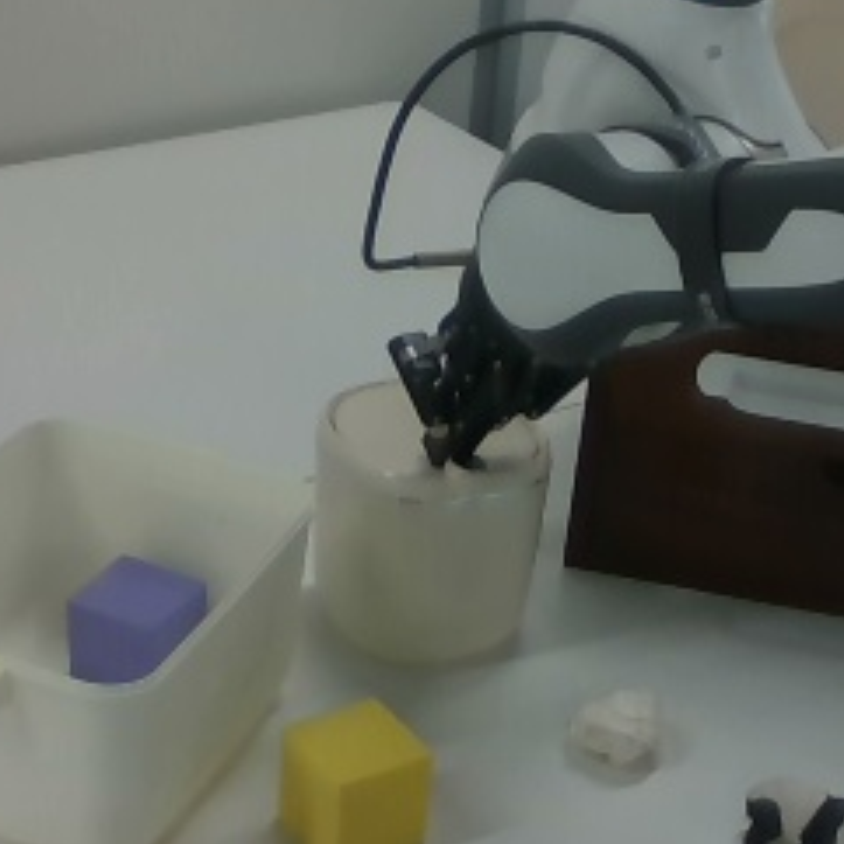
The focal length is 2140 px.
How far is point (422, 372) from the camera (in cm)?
115.3
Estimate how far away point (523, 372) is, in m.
1.177
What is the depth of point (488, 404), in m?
1.219
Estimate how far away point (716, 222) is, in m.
0.851
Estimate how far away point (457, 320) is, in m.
1.143
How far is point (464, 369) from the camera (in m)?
1.167
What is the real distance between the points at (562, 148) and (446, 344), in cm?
23.9
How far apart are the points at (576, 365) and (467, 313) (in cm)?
9.4
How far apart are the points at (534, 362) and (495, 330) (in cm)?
5.1
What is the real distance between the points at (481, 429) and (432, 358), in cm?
7.9
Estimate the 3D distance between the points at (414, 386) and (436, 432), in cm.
6.2
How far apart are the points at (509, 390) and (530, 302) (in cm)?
26.2
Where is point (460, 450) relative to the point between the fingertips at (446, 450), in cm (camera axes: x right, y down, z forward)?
0.8, 0.0, -0.1
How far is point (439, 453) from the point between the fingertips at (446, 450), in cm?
1.8
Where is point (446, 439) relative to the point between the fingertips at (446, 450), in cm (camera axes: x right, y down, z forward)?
0.0, -0.4, -2.7
